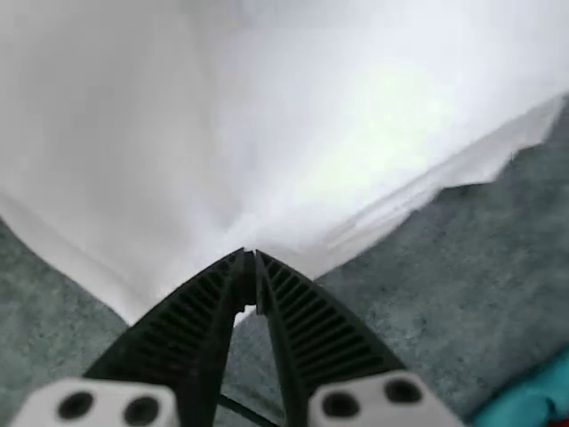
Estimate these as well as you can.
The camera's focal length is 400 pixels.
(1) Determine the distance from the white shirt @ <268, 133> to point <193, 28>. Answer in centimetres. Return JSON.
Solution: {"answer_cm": 3.8}
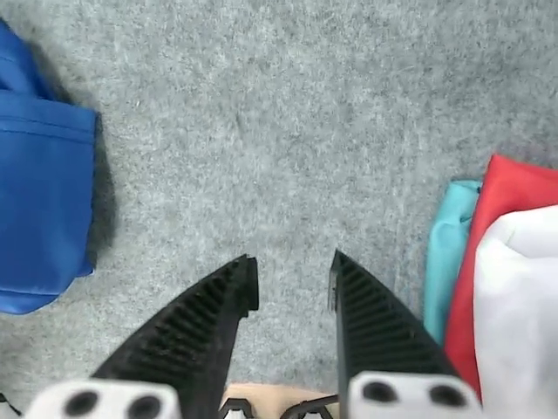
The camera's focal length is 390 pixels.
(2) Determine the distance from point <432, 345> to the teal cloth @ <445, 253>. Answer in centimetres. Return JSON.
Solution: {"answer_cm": 15.0}
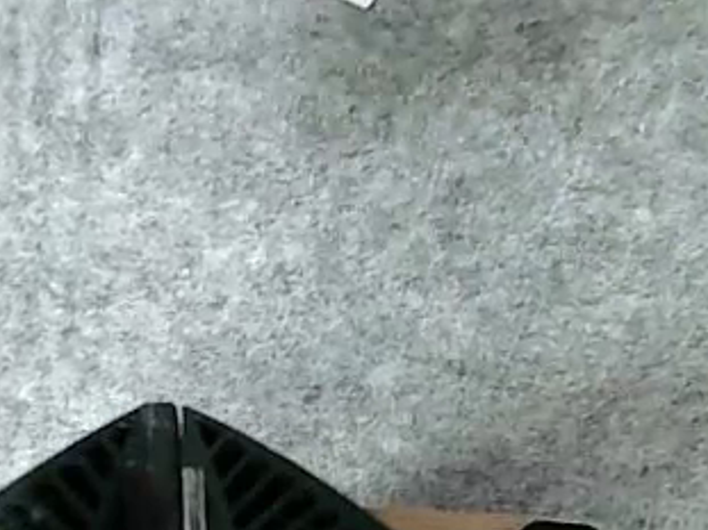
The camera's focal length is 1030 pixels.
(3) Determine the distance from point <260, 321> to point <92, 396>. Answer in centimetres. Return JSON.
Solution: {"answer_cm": 3.5}
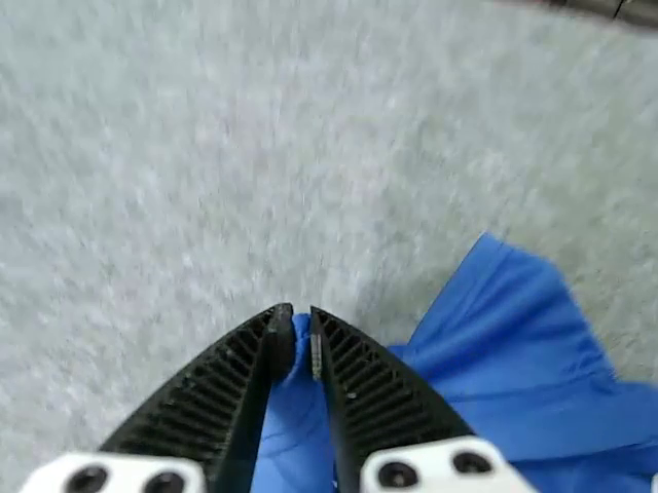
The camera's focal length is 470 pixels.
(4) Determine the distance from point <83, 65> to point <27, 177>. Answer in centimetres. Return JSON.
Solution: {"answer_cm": 7.8}
